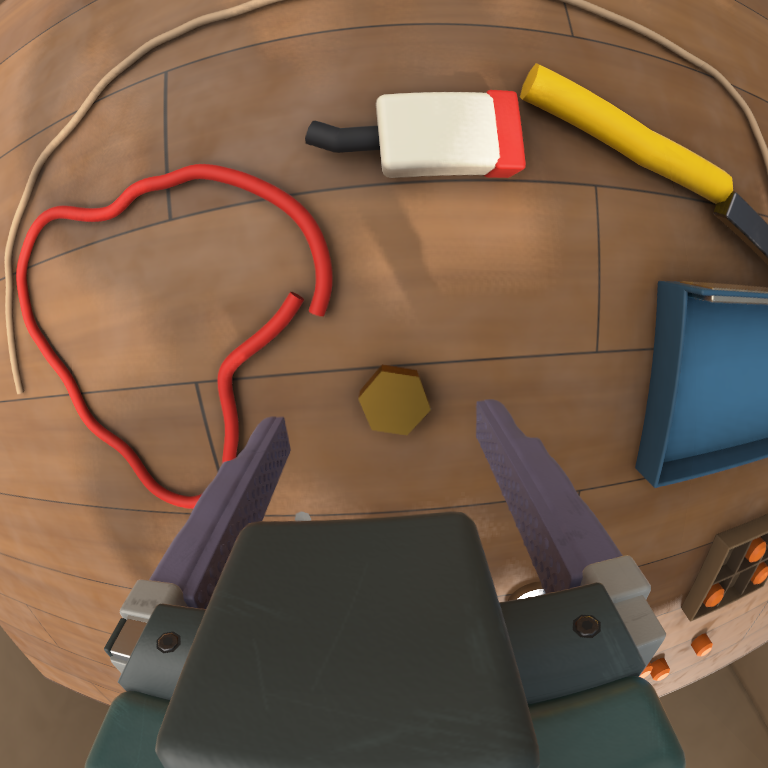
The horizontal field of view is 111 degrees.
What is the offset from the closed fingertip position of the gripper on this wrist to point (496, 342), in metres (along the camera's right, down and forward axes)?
(0.058, -0.039, 0.028)

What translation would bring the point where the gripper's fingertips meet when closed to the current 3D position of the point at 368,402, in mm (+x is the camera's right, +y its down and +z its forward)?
(-6, -9, 26)

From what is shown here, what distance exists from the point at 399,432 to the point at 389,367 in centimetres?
3.3

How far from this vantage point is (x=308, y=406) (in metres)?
0.208

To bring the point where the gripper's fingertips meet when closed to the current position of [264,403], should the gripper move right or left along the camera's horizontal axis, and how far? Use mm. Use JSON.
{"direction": "left", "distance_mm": 63}

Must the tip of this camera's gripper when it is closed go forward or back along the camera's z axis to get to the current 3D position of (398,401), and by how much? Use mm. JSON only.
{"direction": "forward", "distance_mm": 26}

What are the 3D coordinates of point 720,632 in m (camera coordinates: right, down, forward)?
(0.433, 0.320, 0.308)

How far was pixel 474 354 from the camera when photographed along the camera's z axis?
7.79 inches

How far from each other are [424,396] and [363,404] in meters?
0.030

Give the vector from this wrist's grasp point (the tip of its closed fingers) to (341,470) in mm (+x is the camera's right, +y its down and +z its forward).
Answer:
(-23, 31, 53)

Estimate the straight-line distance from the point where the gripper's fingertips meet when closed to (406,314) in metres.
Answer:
0.059

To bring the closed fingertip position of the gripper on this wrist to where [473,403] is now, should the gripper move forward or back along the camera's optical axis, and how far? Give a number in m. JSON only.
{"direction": "forward", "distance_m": 0.039}

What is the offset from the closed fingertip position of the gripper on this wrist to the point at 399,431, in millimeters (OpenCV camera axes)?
(9, 6, 31)

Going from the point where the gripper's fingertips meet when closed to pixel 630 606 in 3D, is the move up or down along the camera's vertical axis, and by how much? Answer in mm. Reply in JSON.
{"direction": "down", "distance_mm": 25}

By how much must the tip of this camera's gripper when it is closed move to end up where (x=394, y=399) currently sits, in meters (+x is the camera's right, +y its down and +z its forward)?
(0.006, -0.011, 0.025)

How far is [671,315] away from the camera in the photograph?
0.173m

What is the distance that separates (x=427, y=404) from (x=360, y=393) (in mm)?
34

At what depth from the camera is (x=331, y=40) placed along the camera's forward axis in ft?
0.477

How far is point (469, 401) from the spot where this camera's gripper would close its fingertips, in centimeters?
6.1

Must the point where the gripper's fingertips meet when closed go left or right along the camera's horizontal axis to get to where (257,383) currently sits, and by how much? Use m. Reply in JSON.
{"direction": "left", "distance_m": 0.066}
